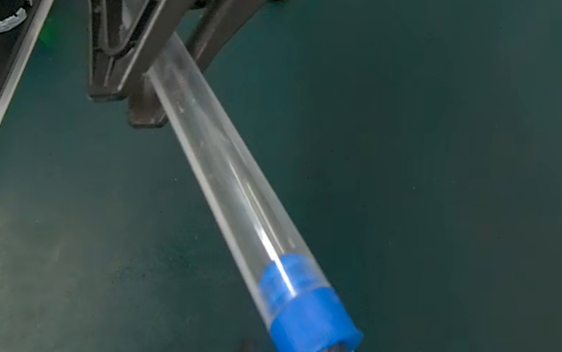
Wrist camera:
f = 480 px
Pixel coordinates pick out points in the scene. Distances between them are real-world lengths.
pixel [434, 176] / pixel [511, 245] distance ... 0.091 meters
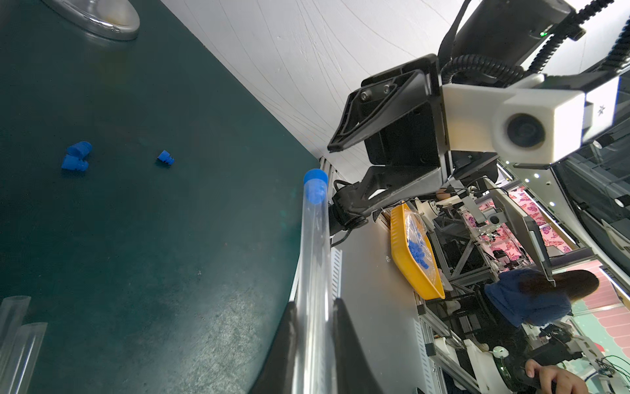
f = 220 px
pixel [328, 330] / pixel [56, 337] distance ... 0.277 meters
